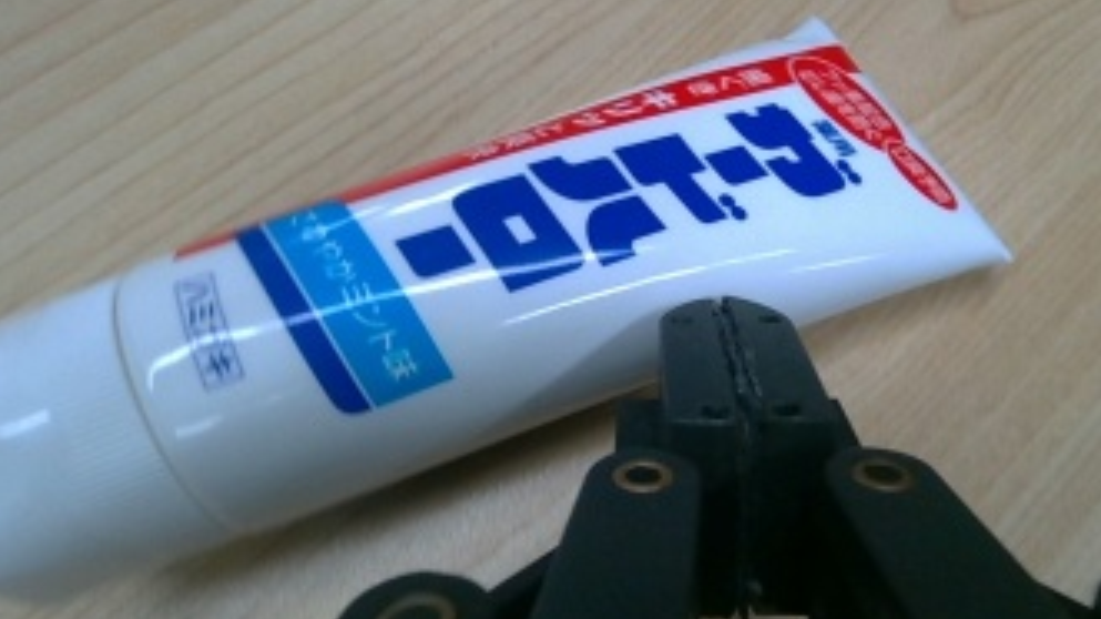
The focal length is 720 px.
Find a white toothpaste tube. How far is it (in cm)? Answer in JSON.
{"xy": [360, 337], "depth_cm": 9.8}
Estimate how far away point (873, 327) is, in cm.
13.0
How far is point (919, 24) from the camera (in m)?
0.16
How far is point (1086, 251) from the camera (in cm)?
13.7
